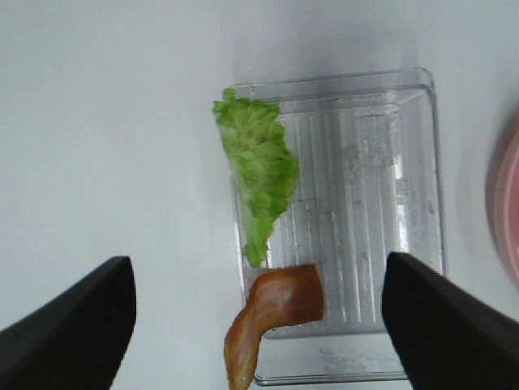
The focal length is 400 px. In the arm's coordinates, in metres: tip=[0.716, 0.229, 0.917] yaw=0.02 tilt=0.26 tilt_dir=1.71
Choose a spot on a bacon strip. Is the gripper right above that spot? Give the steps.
Bacon strip: at (285, 296)
Where the gripper would land: (260, 216)
Gap right in the image ≈ 0.021 m
Gap up in the image ≈ -0.078 m
Image right, in the arm's axes = (cos(yaw), sin(yaw)) = (cos(0.02), sin(0.02)) = (1.000, 0.020)
Image up, in the arm's axes = (-sin(yaw), cos(yaw)) = (-0.020, 1.000)
Move = gap right × image right + gap up × image up = 0.021 × (1.000, 0.020) + (-0.078) × (-0.020, 1.000) = (0.023, -0.078) m
Goal = tip + move = (0.716, 0.229) + (0.023, -0.078) = (0.739, 0.151) m
Length of the move = √(0.023² + (-0.078)²) = 0.081 m
Lined up (within 0.02 m)? 0.081 ≥ 0.02, so no
